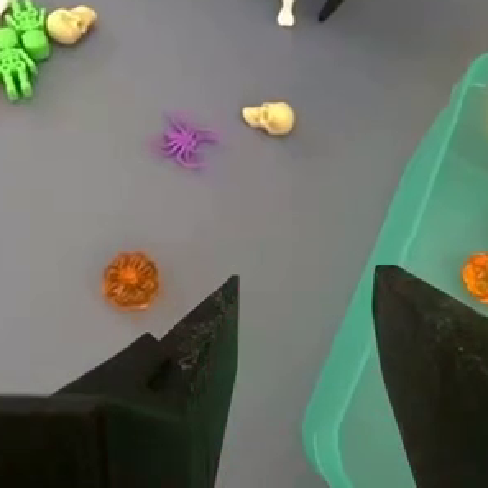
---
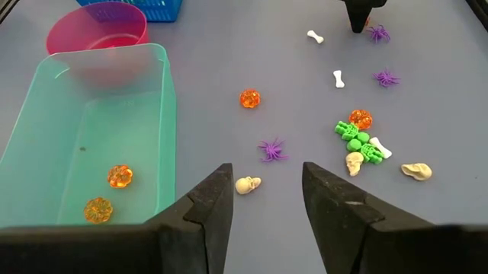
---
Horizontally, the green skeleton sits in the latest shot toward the right.
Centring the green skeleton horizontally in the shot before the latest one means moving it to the right.
